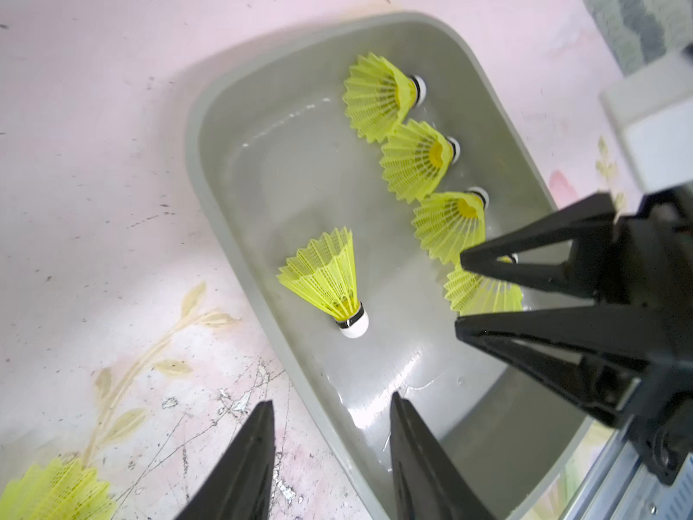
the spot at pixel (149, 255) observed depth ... 211 mm.
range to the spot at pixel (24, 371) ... 180 mm.
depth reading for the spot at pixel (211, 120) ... 184 mm.
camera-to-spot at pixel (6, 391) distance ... 176 mm.
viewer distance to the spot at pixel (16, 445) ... 175 mm.
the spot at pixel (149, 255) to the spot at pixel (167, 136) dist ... 90 mm.
